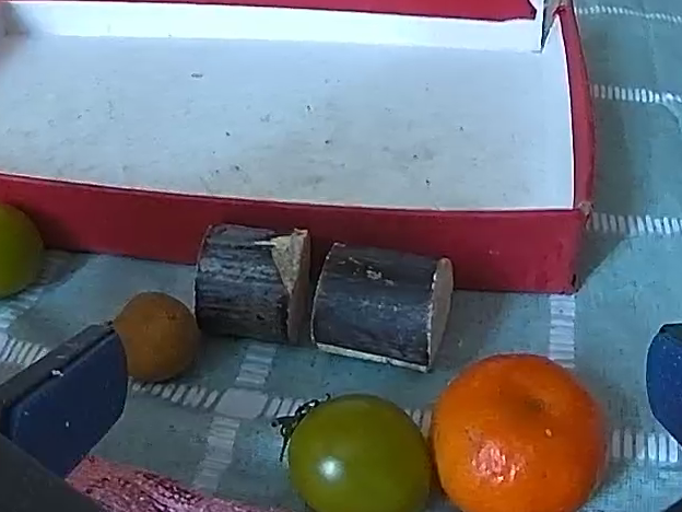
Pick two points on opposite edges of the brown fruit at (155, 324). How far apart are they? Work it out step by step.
Physical size ≈ 2.6 cm
Edges: (145, 292), (173, 380)
Size in pixels = √((173 − 145)² + (380 − 292)²) = 92 px
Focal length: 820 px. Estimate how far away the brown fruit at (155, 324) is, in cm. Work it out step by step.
Distance from the camera = focal length × physical size / size in pixels = 820 × 2.6 / 92 = 23.2 cm
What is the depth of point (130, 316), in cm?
22.0
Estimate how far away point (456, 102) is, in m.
0.37
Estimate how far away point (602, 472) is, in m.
0.18
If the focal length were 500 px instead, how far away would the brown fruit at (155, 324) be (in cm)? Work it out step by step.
Distance from the camera = focal length × physical size / size in pixels = 500 × 2.6 / 92 = 14.1 cm
